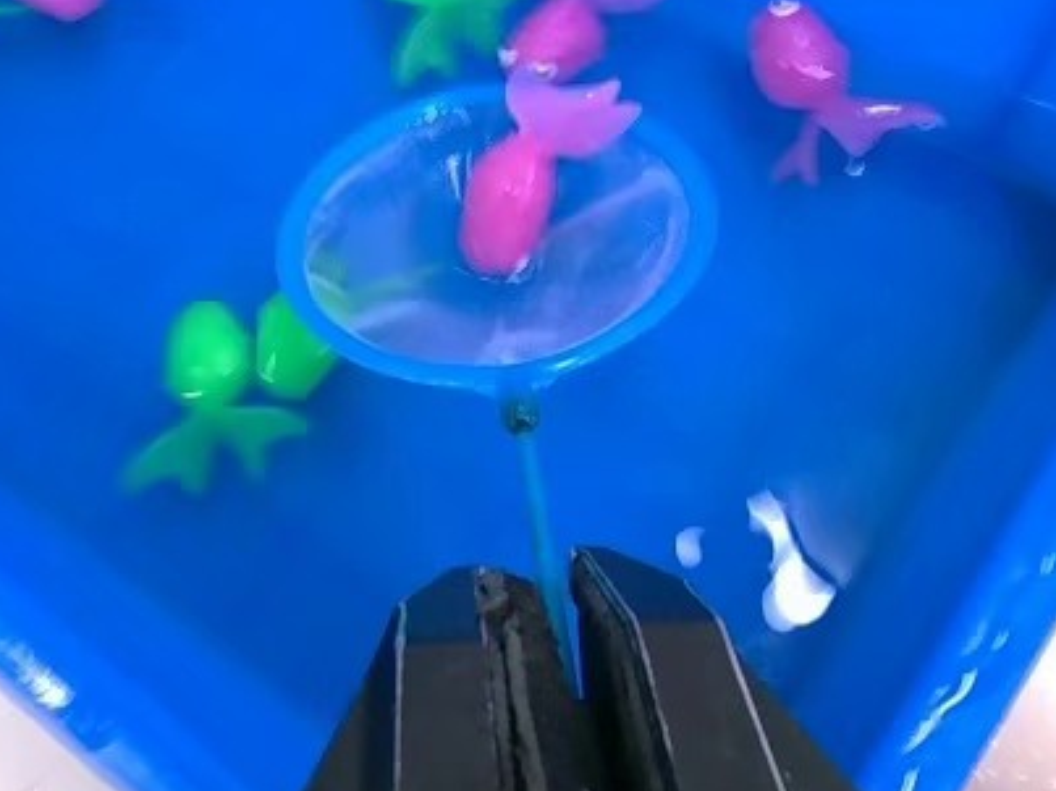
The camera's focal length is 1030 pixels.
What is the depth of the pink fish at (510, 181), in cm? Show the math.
Real size ≈ 3.6 cm
Opposite edges: (462, 247), (580, 87)
Size in pixels = √((580 − 462)² + (247 − 87)²) = 199 px
Depth = focal length × real size / size in pixels = 1030 × 3.6 / 199 = 18.6 cm
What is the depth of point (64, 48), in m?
0.245
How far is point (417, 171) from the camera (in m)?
0.178
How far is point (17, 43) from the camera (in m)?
0.248
